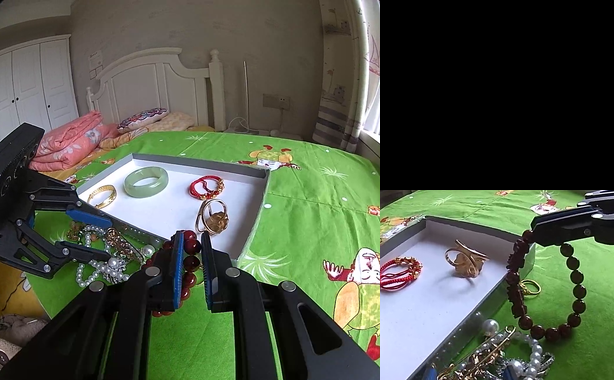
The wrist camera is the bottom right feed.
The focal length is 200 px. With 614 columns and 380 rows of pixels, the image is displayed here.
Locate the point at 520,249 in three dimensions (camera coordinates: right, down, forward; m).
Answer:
(0.017, -0.025, 0.141)

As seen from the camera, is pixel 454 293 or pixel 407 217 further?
pixel 407 217

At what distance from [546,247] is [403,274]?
171mm

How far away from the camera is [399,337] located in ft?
0.51

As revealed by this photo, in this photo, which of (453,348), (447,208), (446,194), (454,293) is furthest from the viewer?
(446,194)

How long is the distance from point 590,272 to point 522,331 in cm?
11.0

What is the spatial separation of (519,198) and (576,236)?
0.28 metres

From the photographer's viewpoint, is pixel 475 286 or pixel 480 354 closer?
pixel 480 354

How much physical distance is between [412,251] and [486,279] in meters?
0.12

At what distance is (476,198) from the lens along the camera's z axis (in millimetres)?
397

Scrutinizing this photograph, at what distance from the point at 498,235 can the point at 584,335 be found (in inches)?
5.34

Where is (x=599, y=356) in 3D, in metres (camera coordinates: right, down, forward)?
(0.082, 0.051, 0.138)

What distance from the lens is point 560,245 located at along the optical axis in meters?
0.14

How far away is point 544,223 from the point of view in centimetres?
13.2

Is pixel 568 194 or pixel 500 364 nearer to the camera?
pixel 500 364

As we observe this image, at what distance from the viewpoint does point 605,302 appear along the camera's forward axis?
175 millimetres

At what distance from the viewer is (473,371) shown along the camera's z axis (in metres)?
0.13

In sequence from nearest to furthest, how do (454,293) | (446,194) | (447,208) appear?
1. (454,293)
2. (447,208)
3. (446,194)

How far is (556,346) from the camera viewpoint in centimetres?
14.7

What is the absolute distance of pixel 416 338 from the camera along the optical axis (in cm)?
15.4

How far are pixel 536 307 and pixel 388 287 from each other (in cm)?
15.4

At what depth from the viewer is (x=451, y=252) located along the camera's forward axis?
0.793 feet

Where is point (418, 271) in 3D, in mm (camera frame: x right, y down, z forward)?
(-85, -17, 214)
